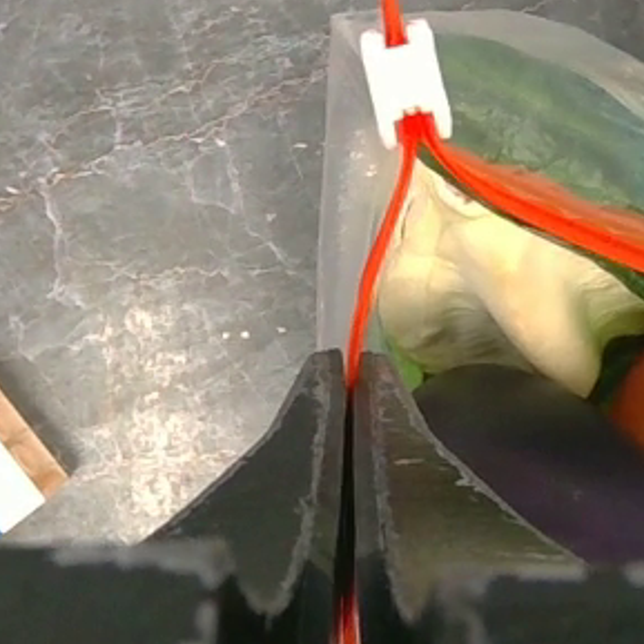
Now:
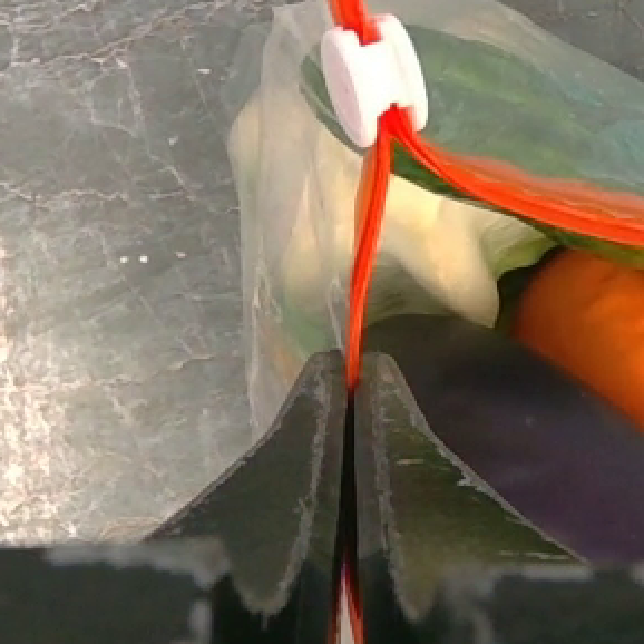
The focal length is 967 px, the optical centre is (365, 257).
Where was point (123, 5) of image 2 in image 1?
[220, 84]
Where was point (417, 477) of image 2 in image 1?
on the gripper
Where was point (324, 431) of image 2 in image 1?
on the gripper
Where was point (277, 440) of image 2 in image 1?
on the gripper
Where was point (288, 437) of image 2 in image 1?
on the gripper
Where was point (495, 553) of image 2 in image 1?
on the gripper
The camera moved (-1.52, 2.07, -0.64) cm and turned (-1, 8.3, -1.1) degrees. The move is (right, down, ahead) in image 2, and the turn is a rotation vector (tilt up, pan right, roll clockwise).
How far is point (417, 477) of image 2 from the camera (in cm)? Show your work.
Same point in image 1: it moves with the camera, so can't triangulate
Depth by eye ~ 9.7 cm
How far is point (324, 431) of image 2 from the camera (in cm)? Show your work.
Same point in image 1: it moves with the camera, so can't triangulate
Depth by eye ~ 11.1 cm
